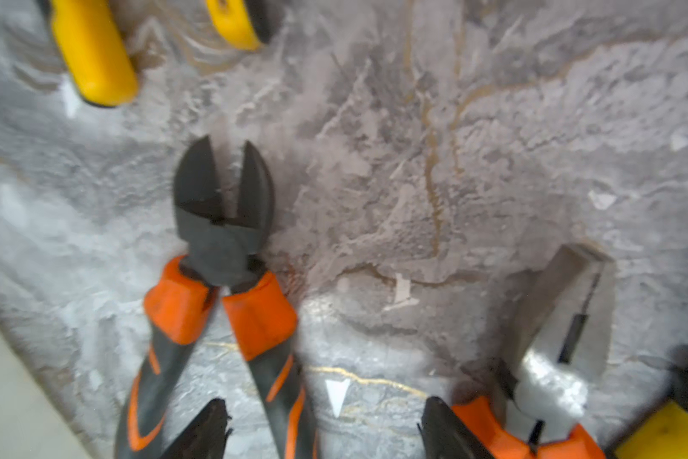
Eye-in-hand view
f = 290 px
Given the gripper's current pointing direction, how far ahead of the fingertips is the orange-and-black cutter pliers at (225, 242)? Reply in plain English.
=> In the pointing direction, the distance still to close between the jaws and the orange-and-black cutter pliers at (225, 242) is 12 mm.
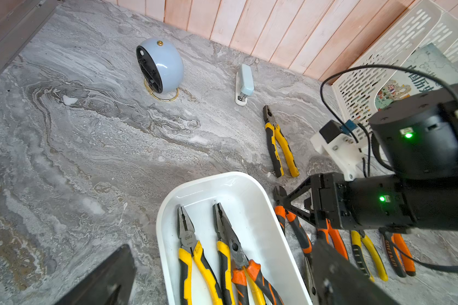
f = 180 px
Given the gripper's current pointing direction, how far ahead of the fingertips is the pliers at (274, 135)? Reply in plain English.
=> In the pointing direction, the distance still to close between the jaws and the pliers at (274, 135) is 310 mm.
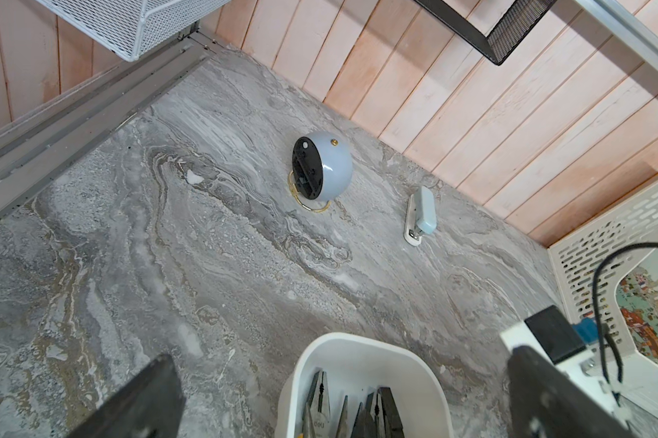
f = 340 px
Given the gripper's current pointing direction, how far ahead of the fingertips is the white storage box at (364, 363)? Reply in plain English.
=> In the pointing direction, the distance still to close between the jaws and the white storage box at (364, 363) is 162 mm.
